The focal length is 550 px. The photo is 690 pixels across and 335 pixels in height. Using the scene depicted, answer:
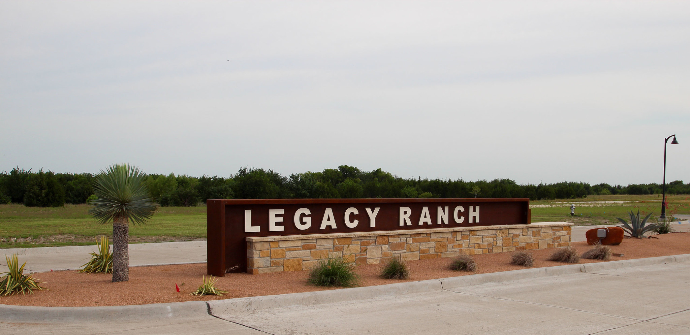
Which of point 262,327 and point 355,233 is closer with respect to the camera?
point 262,327

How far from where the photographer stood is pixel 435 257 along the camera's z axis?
42.2 feet

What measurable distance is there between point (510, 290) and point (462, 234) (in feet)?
13.1

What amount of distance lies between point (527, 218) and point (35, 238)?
15.2 m

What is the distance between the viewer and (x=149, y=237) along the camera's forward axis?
19016mm

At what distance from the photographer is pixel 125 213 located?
8773mm

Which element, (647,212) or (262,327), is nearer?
(262,327)

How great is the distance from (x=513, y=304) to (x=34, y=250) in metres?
12.3

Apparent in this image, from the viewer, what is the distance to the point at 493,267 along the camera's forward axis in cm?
1145

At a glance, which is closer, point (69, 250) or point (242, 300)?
point (242, 300)

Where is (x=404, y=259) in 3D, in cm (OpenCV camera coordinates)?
(135, 206, 1230)

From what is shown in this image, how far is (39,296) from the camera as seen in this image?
760cm

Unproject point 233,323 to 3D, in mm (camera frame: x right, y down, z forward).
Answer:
(-1370, 1923, 6719)

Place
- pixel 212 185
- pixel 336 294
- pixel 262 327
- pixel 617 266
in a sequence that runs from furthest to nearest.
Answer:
pixel 212 185, pixel 617 266, pixel 336 294, pixel 262 327

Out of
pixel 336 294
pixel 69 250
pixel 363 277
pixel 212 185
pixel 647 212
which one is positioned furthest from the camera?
pixel 212 185

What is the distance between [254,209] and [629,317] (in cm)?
656

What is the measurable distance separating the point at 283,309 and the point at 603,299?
16.4 feet

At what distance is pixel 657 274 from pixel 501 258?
10.6 feet

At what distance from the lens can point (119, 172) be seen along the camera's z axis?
8.75 m

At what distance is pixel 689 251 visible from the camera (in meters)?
15.3

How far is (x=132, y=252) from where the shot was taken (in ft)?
49.8

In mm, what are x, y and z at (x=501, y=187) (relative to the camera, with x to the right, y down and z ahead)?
(21908, 2836, 76625)

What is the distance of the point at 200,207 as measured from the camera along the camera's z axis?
4647 cm
